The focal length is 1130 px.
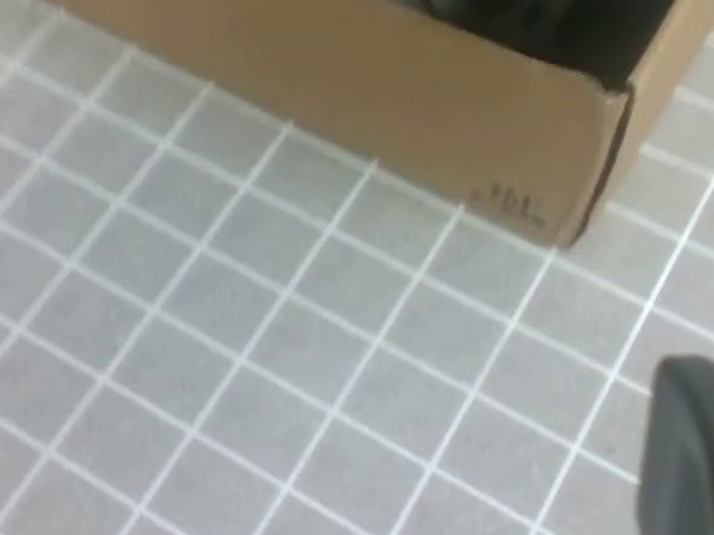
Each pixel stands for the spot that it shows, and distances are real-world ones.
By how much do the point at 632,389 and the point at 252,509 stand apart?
17.1 cm

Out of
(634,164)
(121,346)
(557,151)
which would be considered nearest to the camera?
(557,151)

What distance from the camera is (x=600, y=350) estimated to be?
507 millimetres

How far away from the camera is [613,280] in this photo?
20.59 inches

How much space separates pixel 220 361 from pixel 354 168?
0.118 metres

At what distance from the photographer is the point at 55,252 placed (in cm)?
52.7

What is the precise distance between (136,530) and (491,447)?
15.2 centimetres

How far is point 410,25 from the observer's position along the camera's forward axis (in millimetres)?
440

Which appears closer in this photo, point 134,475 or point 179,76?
point 134,475

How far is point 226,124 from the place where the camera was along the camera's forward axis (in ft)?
1.839

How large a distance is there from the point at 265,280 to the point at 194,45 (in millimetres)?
123

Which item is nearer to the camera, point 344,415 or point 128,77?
point 344,415

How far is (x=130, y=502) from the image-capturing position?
471mm

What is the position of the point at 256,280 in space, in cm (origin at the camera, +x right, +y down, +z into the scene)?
(-4.6, 0.6, 52.1)

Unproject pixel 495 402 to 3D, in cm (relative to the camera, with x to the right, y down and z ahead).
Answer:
(5.9, 5.8, 49.5)

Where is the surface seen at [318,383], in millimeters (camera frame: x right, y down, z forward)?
(-17, 51, 497)

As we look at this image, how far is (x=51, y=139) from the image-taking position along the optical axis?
1.824ft

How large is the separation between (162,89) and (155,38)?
26 millimetres

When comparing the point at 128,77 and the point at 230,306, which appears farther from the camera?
the point at 128,77

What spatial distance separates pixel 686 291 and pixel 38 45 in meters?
0.345

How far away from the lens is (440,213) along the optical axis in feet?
1.766

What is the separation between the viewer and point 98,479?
47.6cm

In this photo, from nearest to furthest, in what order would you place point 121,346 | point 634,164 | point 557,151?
point 557,151 → point 121,346 → point 634,164
